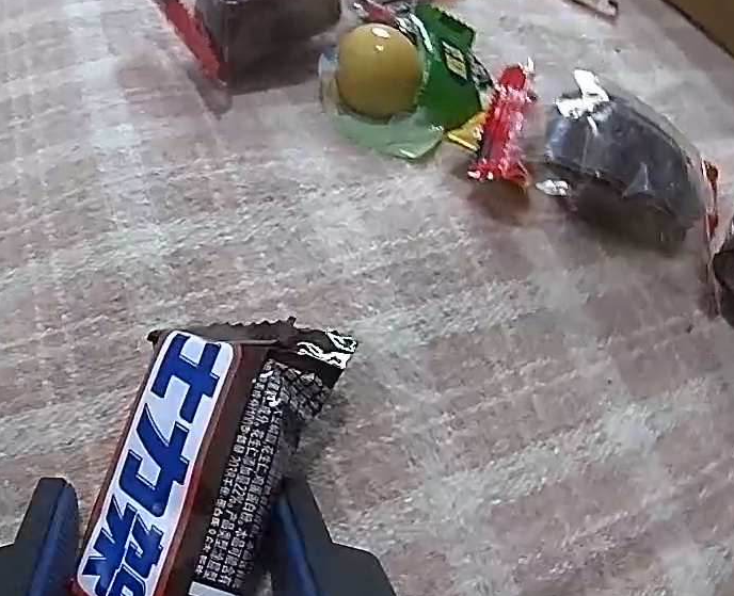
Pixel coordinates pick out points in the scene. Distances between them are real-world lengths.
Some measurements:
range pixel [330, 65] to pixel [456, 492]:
12.6 cm
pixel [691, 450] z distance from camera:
14.2 cm
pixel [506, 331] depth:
14.9 cm
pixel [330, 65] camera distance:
18.8 cm
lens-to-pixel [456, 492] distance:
12.5 cm
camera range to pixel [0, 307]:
12.7 cm
